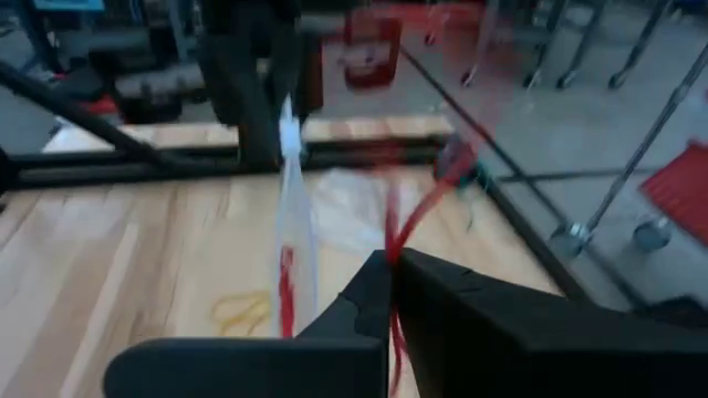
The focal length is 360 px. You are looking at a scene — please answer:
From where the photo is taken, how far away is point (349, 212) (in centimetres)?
53.1

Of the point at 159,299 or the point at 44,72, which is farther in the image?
the point at 44,72

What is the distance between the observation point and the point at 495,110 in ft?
8.847

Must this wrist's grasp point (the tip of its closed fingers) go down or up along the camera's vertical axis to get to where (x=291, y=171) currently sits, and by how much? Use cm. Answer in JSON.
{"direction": "up", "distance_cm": 3.4}

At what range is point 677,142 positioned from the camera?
239.6 cm

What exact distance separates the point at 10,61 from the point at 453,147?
315.3 centimetres

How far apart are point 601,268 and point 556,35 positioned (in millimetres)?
2450

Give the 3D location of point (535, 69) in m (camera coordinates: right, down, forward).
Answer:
(1.593, -1.165, 3.126)

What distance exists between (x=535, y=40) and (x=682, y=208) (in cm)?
248.5

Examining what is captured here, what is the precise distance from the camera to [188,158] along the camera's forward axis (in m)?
0.573

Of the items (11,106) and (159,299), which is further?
(11,106)

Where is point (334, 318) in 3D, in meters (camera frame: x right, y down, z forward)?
(-0.004, 0.021, 0.065)

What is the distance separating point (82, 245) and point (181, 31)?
2306 millimetres

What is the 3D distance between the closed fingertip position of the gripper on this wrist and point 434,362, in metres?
0.052

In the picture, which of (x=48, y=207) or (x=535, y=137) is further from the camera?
(x=535, y=137)

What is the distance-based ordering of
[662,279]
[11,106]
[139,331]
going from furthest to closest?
[11,106] → [662,279] → [139,331]

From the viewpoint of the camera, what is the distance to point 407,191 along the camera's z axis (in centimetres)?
58.0

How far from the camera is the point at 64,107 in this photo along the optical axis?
1.533 feet

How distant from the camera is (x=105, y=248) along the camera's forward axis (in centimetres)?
44.8

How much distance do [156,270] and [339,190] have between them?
276 millimetres

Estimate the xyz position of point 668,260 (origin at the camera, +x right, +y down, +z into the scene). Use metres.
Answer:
(1.360, 0.256, 1.534)

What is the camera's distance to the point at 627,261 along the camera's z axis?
1518 mm

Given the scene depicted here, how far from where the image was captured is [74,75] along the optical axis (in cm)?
173.7

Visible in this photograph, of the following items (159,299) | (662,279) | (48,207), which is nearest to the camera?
(159,299)

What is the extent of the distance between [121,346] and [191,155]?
330mm

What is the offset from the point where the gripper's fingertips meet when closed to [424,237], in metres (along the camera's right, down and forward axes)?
(0.087, 0.032, 0.395)

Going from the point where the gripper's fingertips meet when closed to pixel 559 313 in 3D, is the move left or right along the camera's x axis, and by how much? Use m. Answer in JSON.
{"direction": "right", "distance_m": 0.017}
